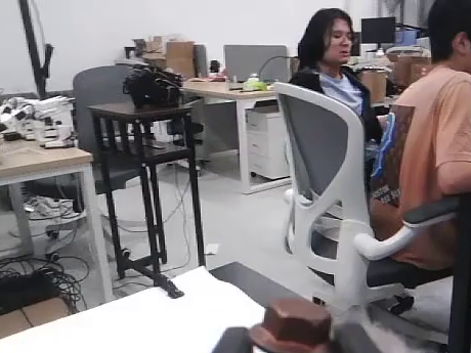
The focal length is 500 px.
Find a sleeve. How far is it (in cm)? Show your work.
Position in the image: (459, 115)
Edges: (456, 83), (457, 161)
Apparent span = sqrt((457 - 456)**2 + (161 - 83)**2) = 78 px
Real span ~ 22.2 cm
Distance = focal length * real span / apparent span = 500 * 22.2 / 78 = 142.3 cm
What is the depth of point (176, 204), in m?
3.245
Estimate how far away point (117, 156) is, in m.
2.192
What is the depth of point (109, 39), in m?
4.069
